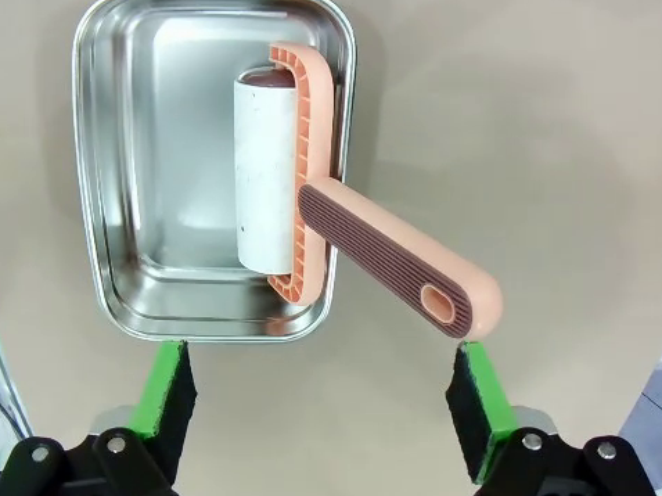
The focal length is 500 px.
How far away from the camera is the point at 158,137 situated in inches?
10.61

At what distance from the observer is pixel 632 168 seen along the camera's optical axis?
12.37 inches

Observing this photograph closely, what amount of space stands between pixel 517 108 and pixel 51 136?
0.28m

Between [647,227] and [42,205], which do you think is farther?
[647,227]

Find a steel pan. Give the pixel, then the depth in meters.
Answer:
(150, 142), 0.270 meters

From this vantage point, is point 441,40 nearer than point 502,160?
Yes

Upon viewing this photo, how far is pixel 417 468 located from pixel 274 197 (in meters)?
0.33

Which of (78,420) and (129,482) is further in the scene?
(78,420)

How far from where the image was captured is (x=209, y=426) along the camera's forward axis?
38.2 cm

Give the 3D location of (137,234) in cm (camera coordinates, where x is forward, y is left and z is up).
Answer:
(28.9, 11.7, 0.8)

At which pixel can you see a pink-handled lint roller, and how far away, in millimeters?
(384, 248), 183 millimeters

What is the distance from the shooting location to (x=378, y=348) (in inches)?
14.18

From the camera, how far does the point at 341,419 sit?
39.3 centimetres

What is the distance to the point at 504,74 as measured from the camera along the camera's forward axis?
274 millimetres

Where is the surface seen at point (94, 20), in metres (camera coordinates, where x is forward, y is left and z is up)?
(0.189, 0.104, 0.100)

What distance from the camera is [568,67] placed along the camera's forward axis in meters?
0.28

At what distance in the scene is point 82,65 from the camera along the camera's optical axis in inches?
7.74

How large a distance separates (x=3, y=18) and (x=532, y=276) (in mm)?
387

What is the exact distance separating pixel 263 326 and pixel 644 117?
0.29 metres
